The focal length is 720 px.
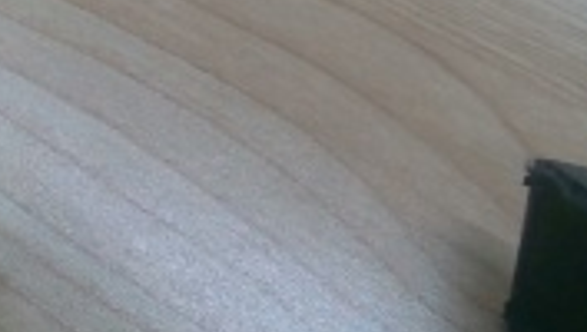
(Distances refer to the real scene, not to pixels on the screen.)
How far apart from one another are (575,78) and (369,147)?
3.8cm

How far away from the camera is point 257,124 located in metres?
0.116

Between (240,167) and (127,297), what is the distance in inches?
1.05

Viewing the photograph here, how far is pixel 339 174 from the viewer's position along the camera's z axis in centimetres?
11.4

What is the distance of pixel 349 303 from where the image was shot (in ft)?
0.345

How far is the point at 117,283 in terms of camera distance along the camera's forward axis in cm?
10.1

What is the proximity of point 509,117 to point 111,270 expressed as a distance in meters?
0.068

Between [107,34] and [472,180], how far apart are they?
0.064 metres

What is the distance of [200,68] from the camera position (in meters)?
0.119

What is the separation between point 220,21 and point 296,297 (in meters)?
0.050

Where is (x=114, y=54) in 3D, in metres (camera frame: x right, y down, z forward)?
(-0.030, -0.019, 0.118)

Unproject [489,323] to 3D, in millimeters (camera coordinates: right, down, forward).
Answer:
(27, 22, 107)

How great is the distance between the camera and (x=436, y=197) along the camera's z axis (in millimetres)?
115

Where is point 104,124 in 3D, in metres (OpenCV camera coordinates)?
(-0.030, -0.007, 0.112)

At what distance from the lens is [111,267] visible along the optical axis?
102 mm

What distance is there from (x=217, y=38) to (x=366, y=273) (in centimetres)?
4.6

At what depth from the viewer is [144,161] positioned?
0.111m

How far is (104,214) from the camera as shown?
106mm
